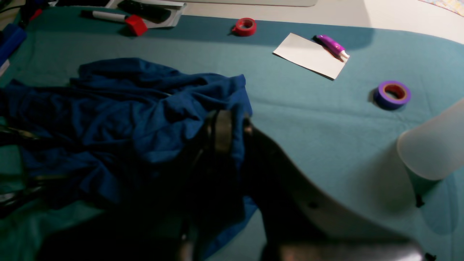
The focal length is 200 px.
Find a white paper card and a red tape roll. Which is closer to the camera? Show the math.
White paper card: at (311, 55), depth ≈ 40.4 cm
Red tape roll: at (244, 26), depth ≈ 45.5 cm
Depths: 40.4 < 45.5
Closer to the camera: white paper card
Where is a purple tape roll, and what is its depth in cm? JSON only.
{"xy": [393, 94], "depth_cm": 34.3}
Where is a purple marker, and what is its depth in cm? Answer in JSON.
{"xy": [331, 45], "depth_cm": 40.1}
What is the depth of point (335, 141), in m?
0.314
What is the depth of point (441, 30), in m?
0.418
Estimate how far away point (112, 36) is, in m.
0.465
